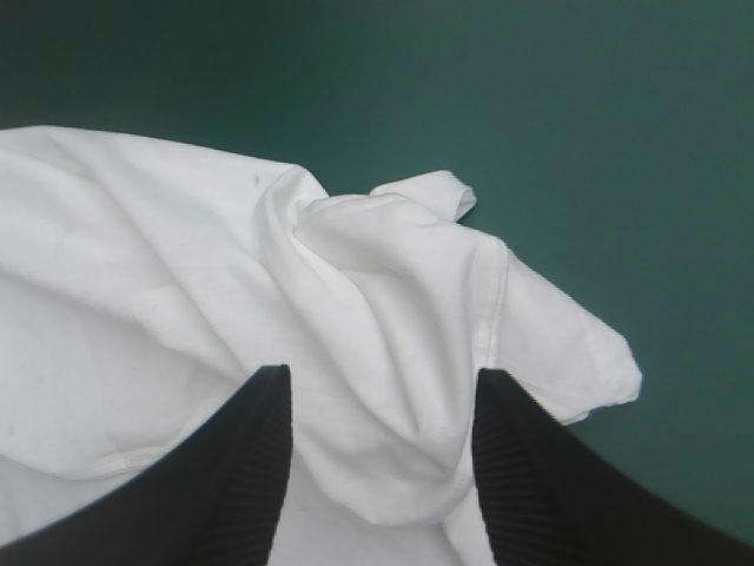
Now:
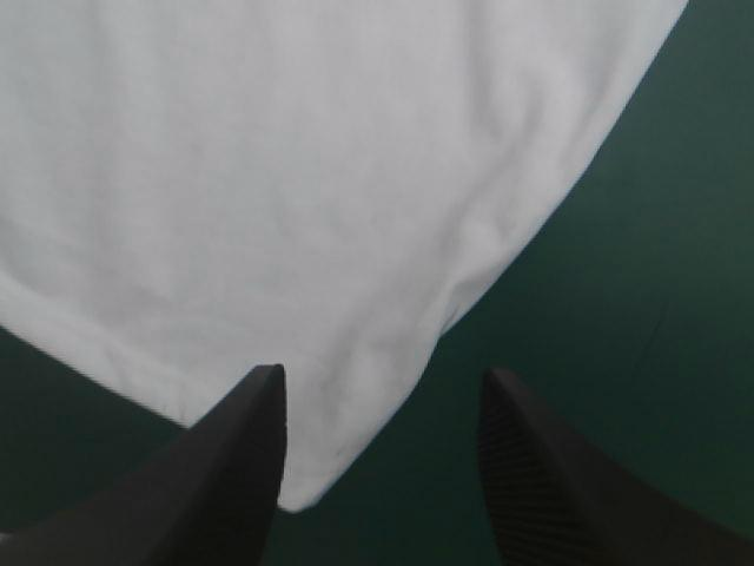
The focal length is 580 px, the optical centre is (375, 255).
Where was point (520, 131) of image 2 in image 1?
out of view
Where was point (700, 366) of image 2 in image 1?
out of view
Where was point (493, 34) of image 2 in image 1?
out of view
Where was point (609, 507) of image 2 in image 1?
on the gripper
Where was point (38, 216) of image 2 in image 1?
out of view
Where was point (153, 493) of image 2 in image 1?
on the gripper
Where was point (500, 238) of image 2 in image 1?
out of view
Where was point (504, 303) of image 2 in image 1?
out of view
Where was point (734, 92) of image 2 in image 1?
out of view
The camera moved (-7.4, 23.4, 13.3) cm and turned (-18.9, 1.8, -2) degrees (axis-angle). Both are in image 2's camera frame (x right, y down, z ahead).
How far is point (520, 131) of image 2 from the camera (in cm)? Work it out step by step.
In image 1: out of view, so can't triangulate
Depth by eye ≈ 20.6 cm
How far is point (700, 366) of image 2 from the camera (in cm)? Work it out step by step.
In image 1: out of view, so can't triangulate
Depth by eye ≈ 21.6 cm
